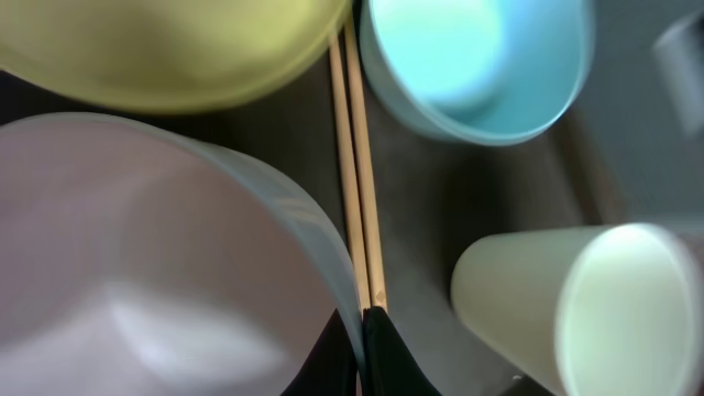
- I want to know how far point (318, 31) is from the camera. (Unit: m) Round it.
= 0.17
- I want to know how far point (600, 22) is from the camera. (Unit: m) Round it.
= 0.21
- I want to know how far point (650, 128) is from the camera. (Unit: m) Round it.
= 0.21
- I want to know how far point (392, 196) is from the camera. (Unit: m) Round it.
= 0.20
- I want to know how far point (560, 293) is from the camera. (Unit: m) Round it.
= 0.13
